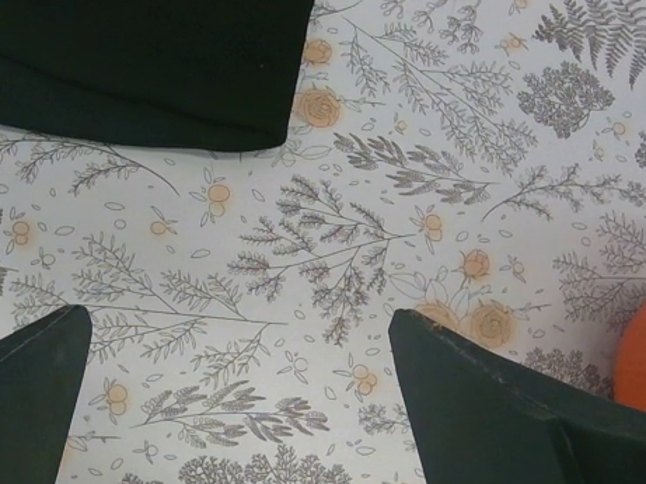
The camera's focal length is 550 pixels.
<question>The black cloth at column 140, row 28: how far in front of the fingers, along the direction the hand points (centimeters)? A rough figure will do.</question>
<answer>around 23cm</answer>
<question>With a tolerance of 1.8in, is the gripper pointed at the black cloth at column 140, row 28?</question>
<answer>nope</answer>
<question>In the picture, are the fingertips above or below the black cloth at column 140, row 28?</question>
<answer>below</answer>
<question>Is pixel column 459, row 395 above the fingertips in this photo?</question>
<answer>nope</answer>
